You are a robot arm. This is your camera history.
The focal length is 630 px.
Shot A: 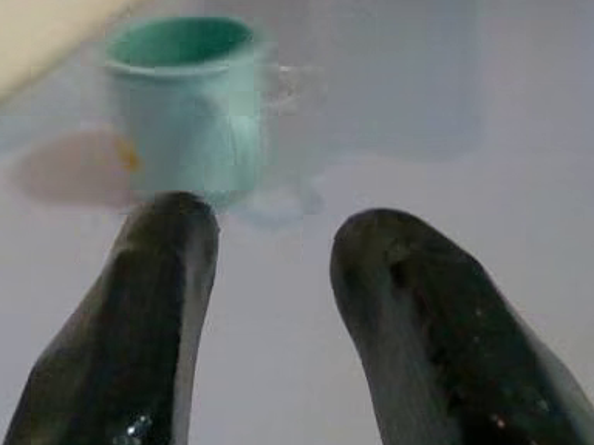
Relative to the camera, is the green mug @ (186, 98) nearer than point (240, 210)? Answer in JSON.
{"value": true}
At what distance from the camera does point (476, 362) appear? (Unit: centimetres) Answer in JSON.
{"value_cm": 6.5}
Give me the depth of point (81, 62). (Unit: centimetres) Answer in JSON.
{"value_cm": 48.8}
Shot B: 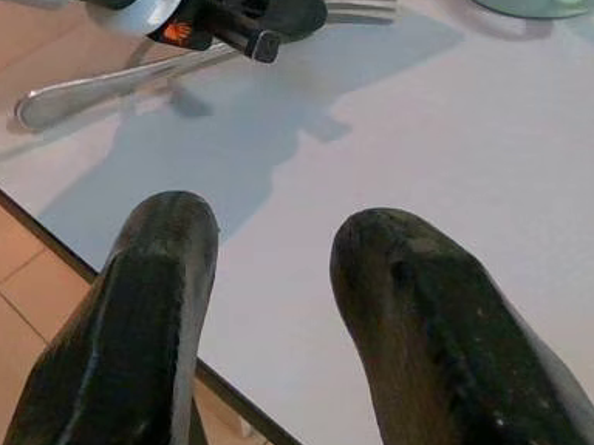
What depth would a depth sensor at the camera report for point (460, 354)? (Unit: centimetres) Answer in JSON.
{"value_cm": 6.5}
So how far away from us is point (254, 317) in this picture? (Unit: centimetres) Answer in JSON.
{"value_cm": 21.0}
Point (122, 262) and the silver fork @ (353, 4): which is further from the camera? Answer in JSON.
{"value": "silver fork @ (353, 4)"}
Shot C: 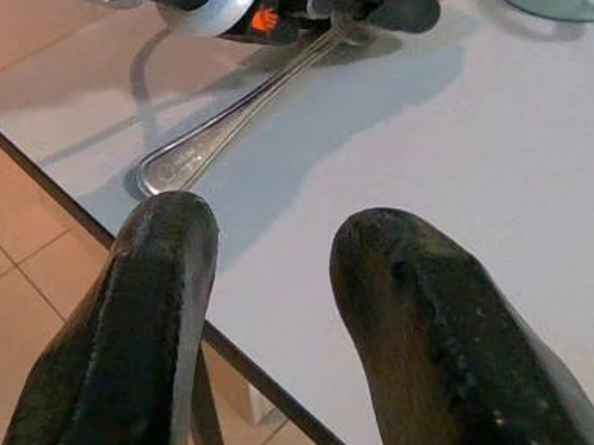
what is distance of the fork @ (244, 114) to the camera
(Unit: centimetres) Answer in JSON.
{"value_cm": 27.8}
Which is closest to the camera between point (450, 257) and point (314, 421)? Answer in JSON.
{"value": "point (450, 257)"}
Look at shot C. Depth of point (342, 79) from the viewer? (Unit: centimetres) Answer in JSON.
{"value_cm": 29.3}
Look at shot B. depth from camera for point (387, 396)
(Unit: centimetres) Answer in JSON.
{"value_cm": 8.6}
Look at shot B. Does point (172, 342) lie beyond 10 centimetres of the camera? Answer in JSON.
{"value": false}
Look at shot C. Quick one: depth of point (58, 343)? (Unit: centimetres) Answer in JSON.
{"value_cm": 6.5}
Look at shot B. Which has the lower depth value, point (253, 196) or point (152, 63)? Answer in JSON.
{"value": "point (253, 196)"}
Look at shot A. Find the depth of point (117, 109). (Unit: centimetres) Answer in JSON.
{"value_cm": 29.9}
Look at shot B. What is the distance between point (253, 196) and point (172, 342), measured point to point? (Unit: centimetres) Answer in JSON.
{"value_cm": 18.3}
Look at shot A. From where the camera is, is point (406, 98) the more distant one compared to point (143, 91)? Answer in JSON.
{"value": true}
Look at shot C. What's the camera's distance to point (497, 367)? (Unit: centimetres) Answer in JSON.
{"value_cm": 6.5}
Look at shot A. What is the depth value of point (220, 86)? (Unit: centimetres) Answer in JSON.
{"value_cm": 27.3}
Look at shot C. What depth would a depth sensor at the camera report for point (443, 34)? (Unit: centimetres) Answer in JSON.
{"value_cm": 31.3}
